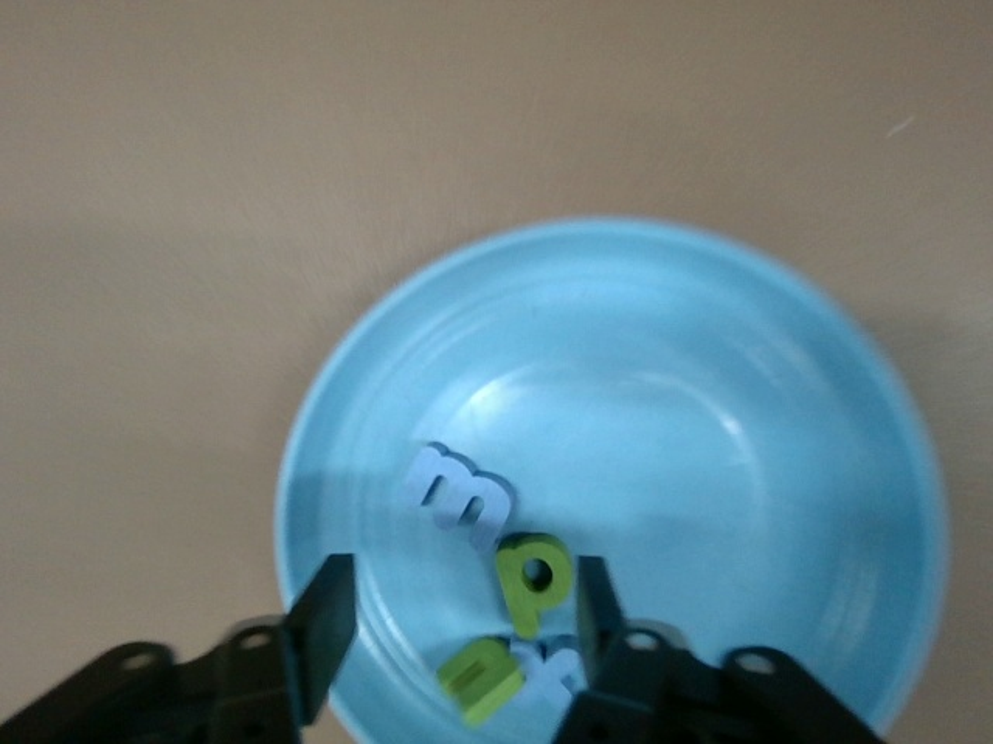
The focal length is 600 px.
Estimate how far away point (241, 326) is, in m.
0.216
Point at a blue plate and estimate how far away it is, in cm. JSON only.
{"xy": [688, 417], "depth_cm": 19.8}
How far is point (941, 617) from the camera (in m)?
0.203
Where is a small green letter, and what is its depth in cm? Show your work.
Position in the image: (481, 675)
Edge pixels: (455, 698), (512, 655)
Span in pixels = sqrt((512 - 455)**2 + (698 - 655)**2) = 71 px
True span ~ 2.3 cm
Distance from the camera = focal length * true span / span in pixels = 600 * 2.3 / 71 = 19.4 cm
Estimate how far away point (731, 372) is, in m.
0.191
